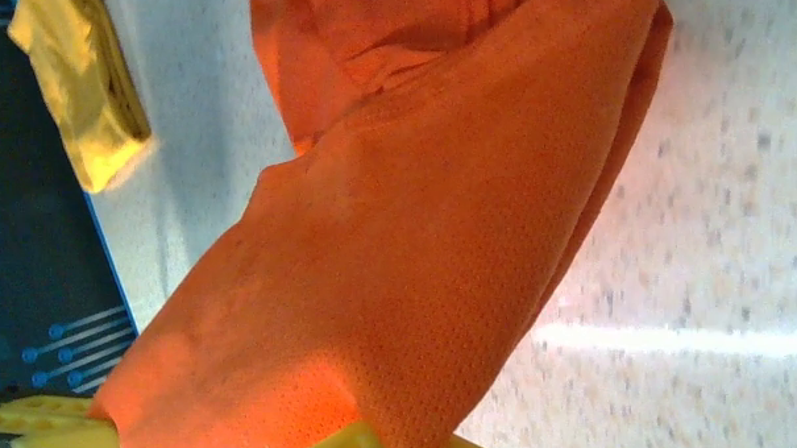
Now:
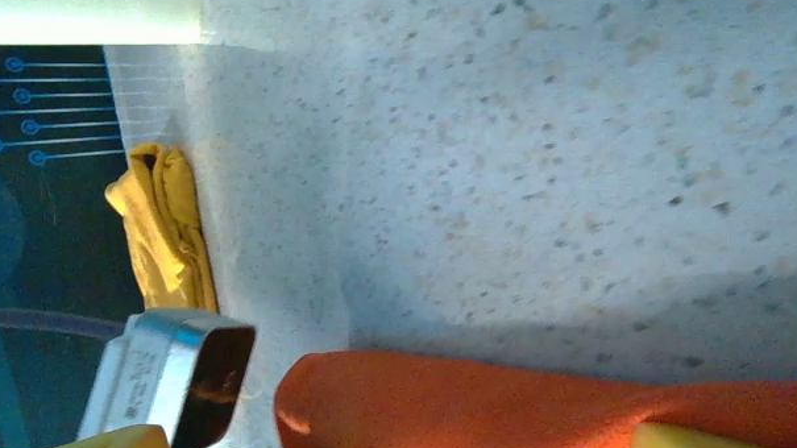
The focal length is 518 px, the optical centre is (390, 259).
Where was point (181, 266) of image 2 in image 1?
[88, 27]
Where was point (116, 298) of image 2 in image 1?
[31, 159]
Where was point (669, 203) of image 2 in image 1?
out of view
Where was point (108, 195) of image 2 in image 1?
[11, 26]
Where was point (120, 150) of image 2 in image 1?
hidden
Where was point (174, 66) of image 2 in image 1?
out of view
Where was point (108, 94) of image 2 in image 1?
out of view
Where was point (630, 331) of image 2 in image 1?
out of view
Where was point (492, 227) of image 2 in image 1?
out of view
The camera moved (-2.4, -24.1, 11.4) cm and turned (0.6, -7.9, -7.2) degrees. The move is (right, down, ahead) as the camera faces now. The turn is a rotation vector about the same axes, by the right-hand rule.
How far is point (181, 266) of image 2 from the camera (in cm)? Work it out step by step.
Match in image 1: (88, 27)
Lens distortion: small
Without the rotation = (88, 27) rotated by (-0.6, 7.9, 7.2) degrees = (206, 18)
Parallax in y = 18 - 266 = -248 px
Pixels from centre = 18 - 259 = -241 px
Depth = (focal length * move down - pixels from centre * move ahead) / parallax = (518 * (-24.1) - (-241) * 11.4) / (-248) = (-12483.8 - (-2747.4)) / (-248) = -9736.4 / (-248) = 39.3 cm
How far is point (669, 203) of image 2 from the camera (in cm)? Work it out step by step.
Match in image 1: out of view, so can't triangulate
Depth ~ 9.9 cm
